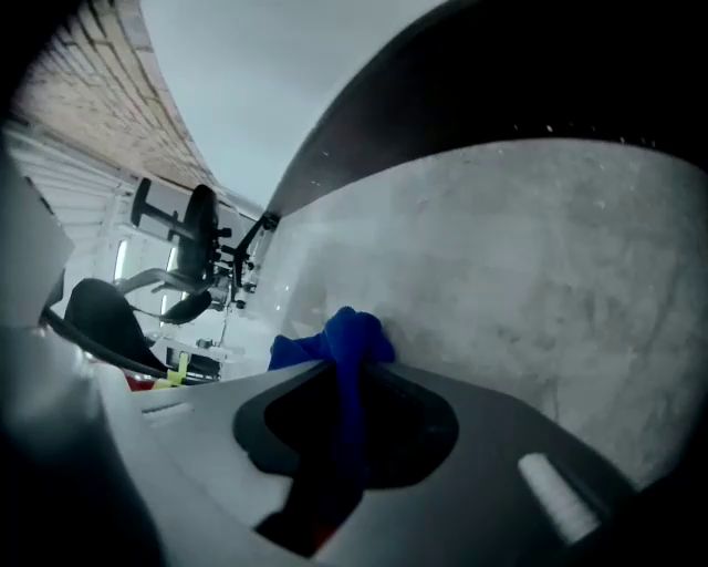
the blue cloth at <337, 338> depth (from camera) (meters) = 0.106
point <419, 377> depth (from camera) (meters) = 0.075
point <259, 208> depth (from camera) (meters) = 0.767
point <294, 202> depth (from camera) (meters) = 0.449
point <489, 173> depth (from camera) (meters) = 0.082
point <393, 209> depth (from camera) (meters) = 0.152
